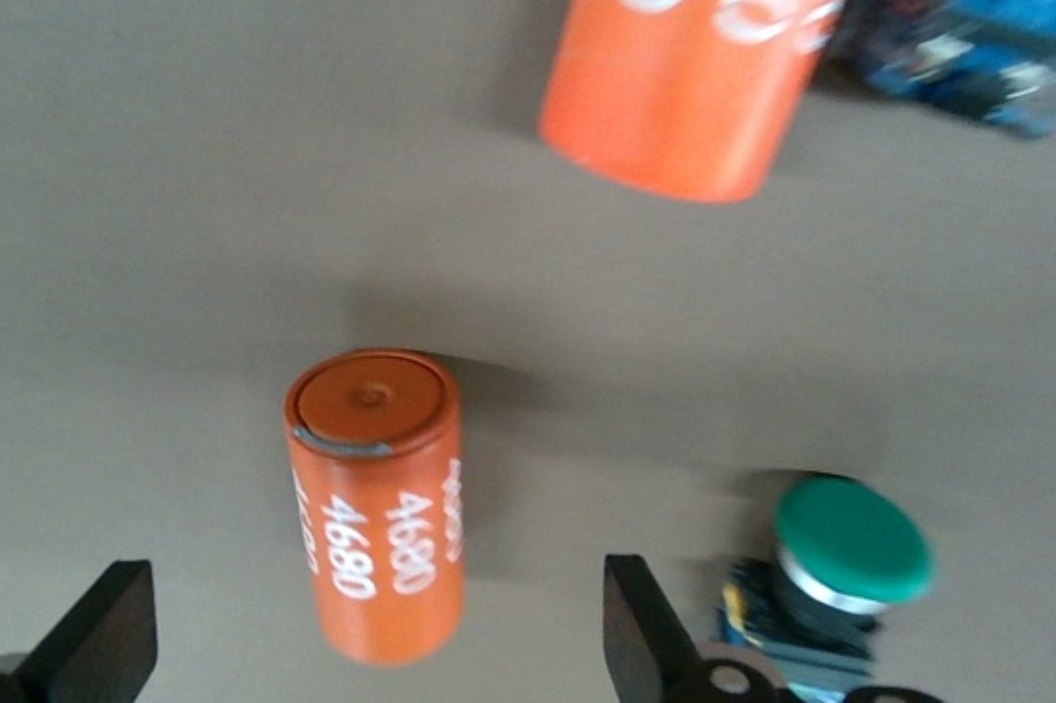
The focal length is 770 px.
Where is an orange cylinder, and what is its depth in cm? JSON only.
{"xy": [377, 503], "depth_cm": 18.8}
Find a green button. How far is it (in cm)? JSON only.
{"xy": [840, 562], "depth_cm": 19.3}
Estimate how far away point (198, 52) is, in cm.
18.1
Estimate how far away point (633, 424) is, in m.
0.216
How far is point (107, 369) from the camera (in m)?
0.232
